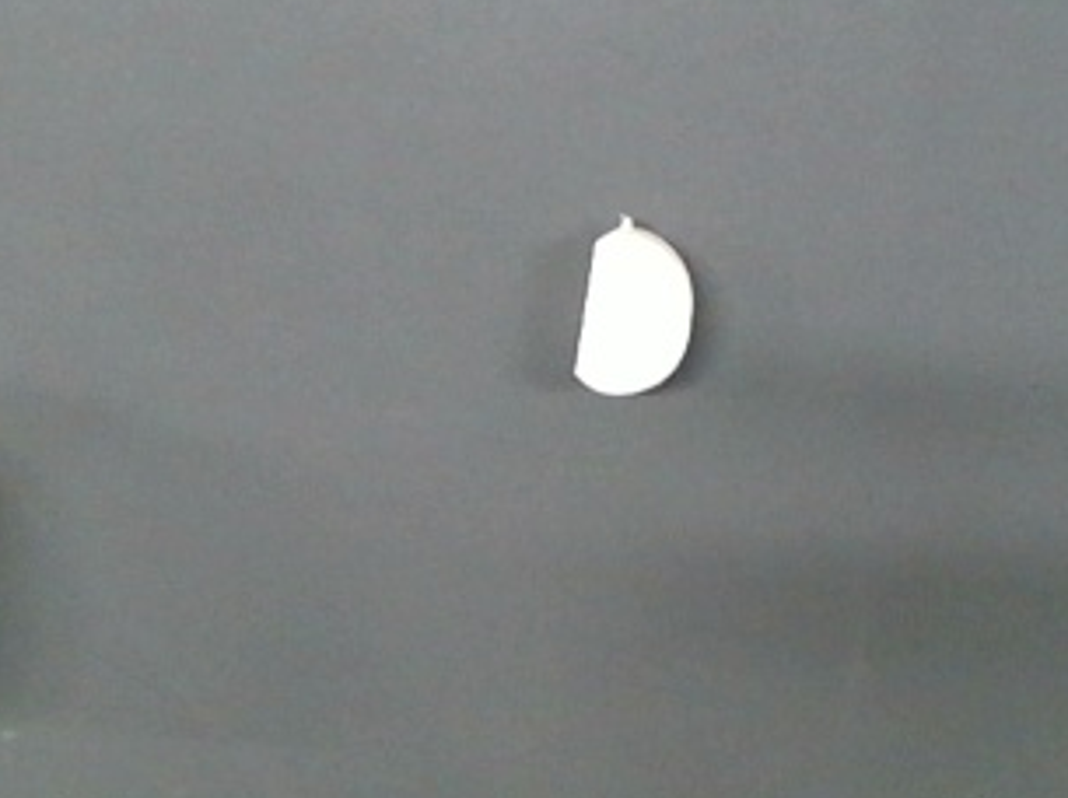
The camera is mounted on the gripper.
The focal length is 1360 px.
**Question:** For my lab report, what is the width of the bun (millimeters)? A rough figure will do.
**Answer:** 45 millimeters

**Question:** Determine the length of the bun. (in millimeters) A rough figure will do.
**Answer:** 66 millimeters

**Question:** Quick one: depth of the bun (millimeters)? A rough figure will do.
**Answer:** 522 millimeters

